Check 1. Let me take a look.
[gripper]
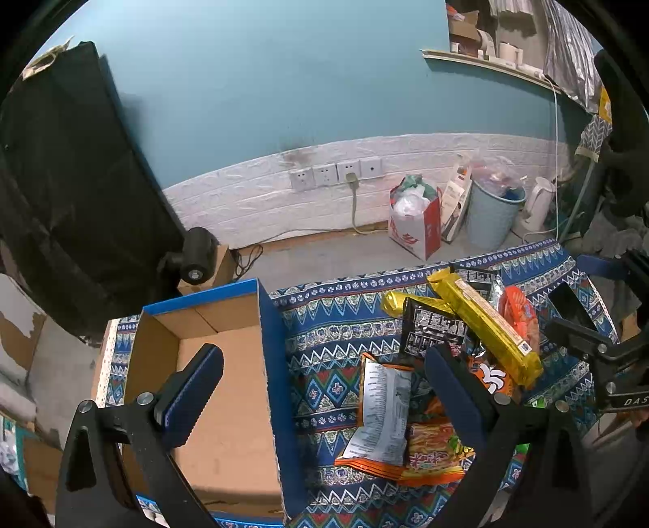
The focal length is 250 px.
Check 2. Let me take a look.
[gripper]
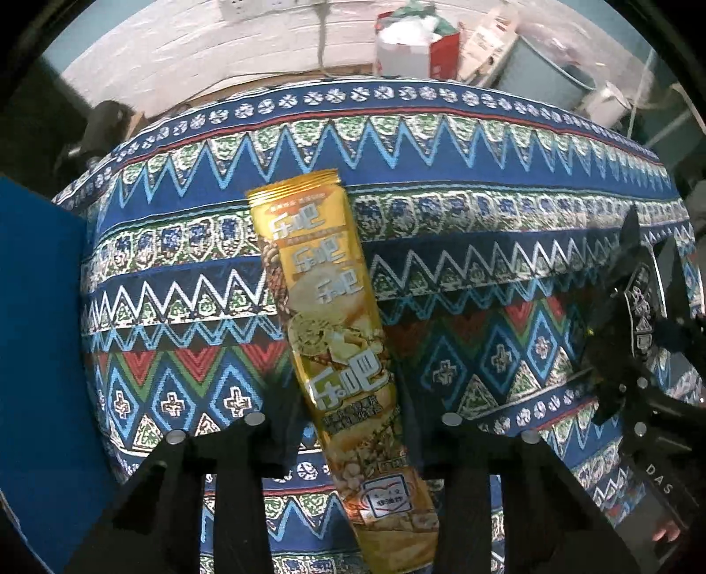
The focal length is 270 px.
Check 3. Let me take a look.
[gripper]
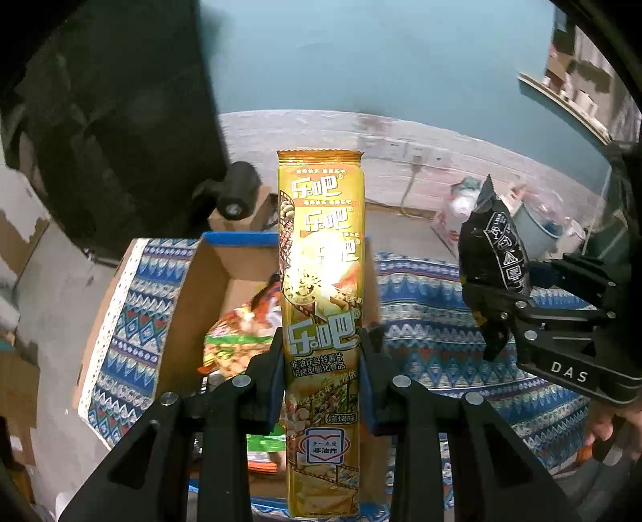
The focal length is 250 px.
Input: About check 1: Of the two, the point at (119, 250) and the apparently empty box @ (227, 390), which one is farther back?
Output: point at (119, 250)
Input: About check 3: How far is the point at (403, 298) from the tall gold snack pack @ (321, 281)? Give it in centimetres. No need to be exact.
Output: 29
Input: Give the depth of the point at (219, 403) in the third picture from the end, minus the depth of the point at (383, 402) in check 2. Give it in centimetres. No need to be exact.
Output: 23
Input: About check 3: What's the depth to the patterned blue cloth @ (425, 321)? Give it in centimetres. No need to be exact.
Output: 34
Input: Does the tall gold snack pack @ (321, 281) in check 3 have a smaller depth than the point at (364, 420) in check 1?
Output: Yes
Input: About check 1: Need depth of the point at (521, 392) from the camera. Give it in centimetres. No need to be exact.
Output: 22
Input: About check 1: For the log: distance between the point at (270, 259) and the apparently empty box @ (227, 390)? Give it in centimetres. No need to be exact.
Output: 74
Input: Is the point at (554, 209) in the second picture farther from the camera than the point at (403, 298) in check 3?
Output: No
